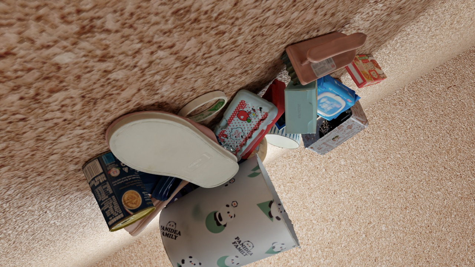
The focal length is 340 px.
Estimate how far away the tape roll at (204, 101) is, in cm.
55.2
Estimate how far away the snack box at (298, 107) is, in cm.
61.5
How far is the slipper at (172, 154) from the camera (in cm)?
54.4
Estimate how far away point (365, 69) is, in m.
0.82
